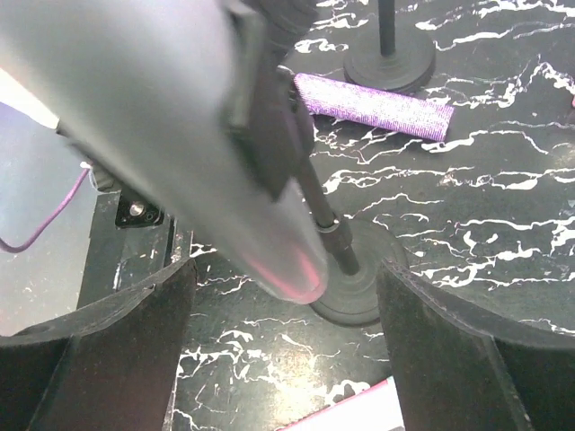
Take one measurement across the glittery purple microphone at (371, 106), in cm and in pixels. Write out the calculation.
Real size ≈ 3.9 cm
Opposite edges: (367, 125), (375, 89)
Size in the image = √((375 − 367)² + (125 − 89)²) = 37 px
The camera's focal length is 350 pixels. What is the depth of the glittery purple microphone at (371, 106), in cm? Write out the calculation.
Distance = focal length × real size / size in the image = 350 × 3.9 / 37 = 36.9 cm
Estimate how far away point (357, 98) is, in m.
0.389
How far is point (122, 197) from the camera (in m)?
0.480
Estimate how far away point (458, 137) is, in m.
0.378
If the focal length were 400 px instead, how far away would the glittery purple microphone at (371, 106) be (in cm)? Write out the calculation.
Distance = focal length × real size / size in the image = 400 × 3.9 / 37 = 42.2 cm
